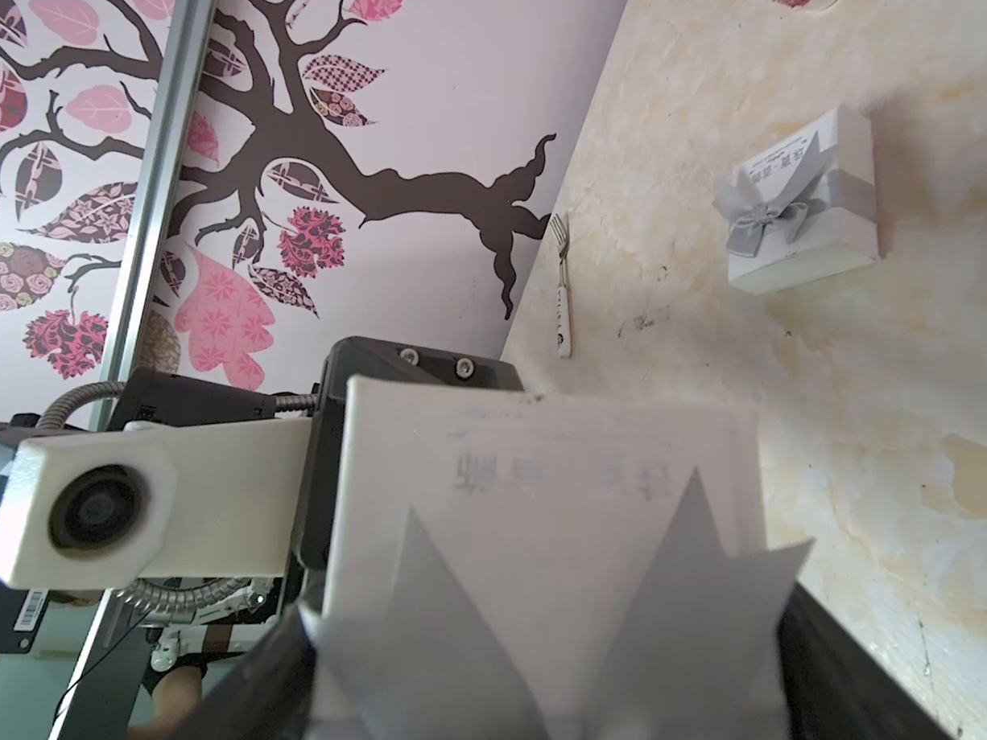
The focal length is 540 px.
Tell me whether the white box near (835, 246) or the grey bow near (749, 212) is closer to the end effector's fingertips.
The white box
